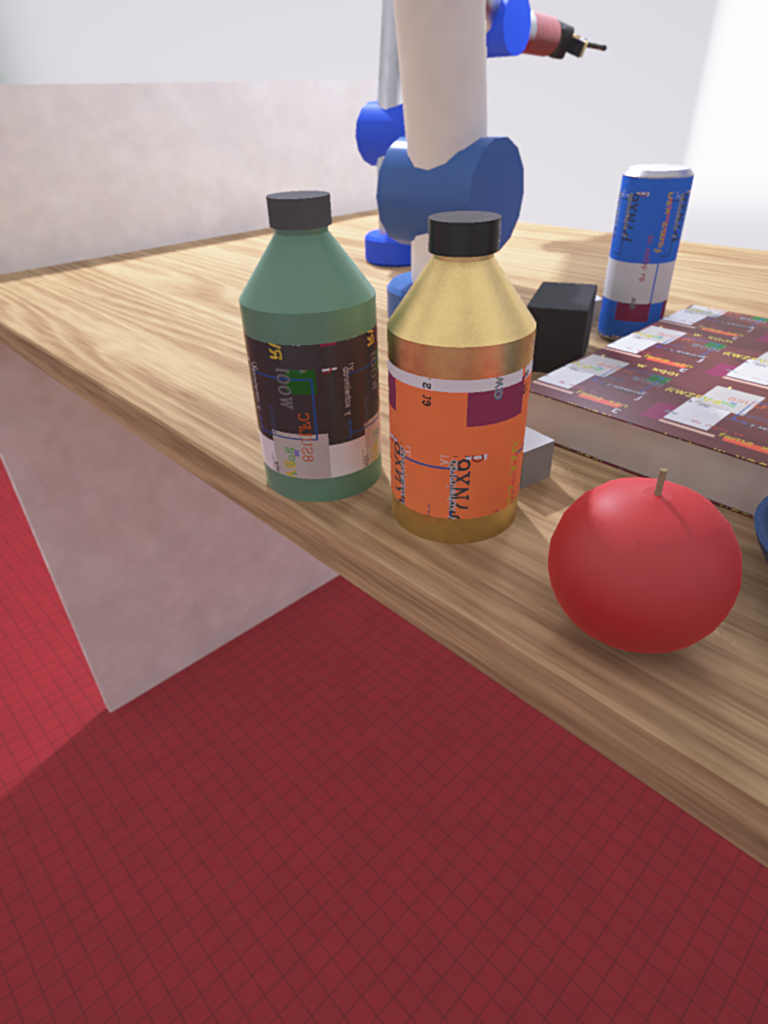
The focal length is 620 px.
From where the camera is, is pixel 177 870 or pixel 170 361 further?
pixel 177 870

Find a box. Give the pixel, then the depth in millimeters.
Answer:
(561, 323), 468 millimeters

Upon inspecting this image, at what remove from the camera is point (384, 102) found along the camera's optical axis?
737mm

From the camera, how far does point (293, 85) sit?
1035 millimetres

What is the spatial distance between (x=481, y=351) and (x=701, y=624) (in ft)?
0.434

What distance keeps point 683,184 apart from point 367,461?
1.139 ft

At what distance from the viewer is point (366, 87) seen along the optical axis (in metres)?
1.131

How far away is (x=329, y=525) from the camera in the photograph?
326mm

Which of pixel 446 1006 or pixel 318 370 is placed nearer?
pixel 318 370

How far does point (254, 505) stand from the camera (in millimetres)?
379

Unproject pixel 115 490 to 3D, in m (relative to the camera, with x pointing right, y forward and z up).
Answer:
(-0.473, 1.092, 0.038)

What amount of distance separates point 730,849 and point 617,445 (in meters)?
0.973

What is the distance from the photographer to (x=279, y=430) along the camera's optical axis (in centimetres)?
32.6

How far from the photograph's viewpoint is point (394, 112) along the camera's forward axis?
0.731 meters

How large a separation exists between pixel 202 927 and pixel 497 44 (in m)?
1.323

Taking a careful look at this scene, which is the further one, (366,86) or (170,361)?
(366,86)

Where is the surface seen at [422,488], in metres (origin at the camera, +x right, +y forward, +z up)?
(0.018, 0.297, 0.011)

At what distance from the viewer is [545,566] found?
29.2cm
